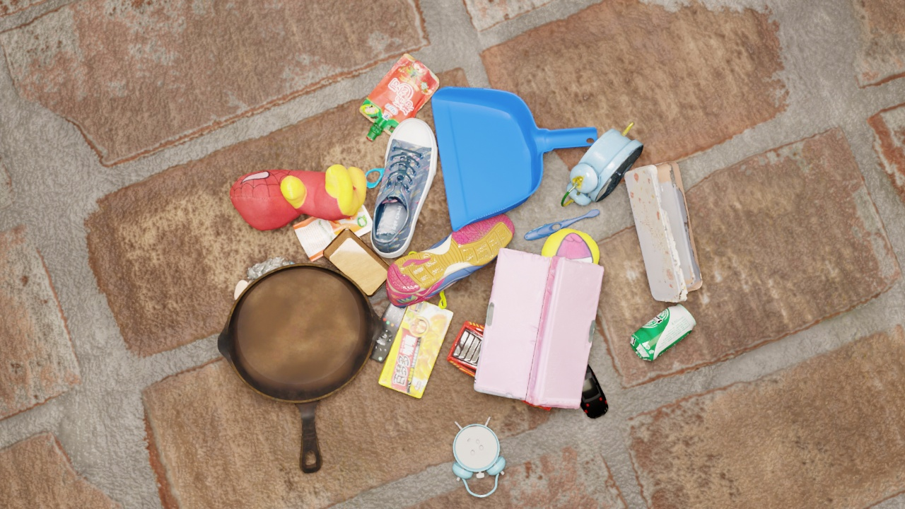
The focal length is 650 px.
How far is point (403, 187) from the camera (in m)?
1.003
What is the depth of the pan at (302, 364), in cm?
103.4
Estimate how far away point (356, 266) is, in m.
1.020
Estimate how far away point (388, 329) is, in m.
1.075
